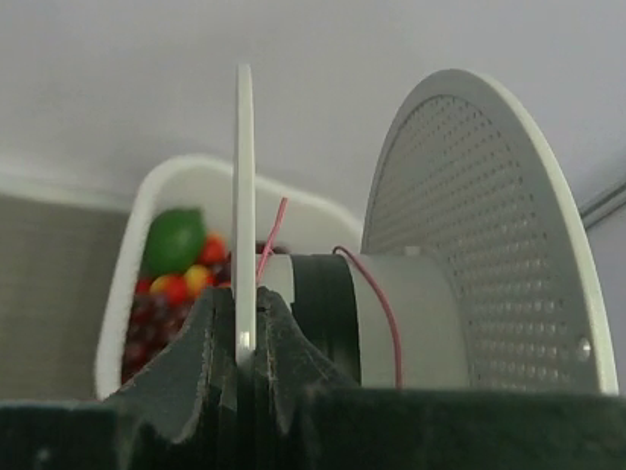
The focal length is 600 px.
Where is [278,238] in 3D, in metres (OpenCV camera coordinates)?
(-0.043, 0.004, 0.732)

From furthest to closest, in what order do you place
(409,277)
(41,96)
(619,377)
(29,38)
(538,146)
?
(619,377) > (41,96) > (29,38) > (409,277) > (538,146)

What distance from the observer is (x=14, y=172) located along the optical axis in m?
0.69

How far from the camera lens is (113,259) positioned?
2.267 ft

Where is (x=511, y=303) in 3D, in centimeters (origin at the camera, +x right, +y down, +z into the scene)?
(4.4, 1.5, 13.7)

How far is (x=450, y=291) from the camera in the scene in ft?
0.56

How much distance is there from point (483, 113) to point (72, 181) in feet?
2.19

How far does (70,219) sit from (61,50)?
21.0cm

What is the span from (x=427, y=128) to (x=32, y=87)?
532mm

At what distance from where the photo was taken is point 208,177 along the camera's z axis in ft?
2.14

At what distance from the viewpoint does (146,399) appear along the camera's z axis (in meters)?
0.08

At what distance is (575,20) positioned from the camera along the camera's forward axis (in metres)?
0.66

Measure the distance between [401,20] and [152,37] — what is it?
0.824 feet

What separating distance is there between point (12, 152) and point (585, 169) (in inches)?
30.46

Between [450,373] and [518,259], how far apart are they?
42 millimetres

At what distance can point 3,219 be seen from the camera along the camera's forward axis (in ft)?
2.12

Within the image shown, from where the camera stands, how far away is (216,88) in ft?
2.11

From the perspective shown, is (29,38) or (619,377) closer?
(29,38)

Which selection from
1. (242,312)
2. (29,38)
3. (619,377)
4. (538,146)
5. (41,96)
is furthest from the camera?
(619,377)

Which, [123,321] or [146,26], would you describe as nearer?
[123,321]

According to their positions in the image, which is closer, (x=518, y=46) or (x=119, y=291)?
(x=119, y=291)

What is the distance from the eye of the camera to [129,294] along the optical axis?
20.11 inches

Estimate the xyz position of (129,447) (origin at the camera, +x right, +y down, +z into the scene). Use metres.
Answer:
(-0.011, 0.013, 0.035)
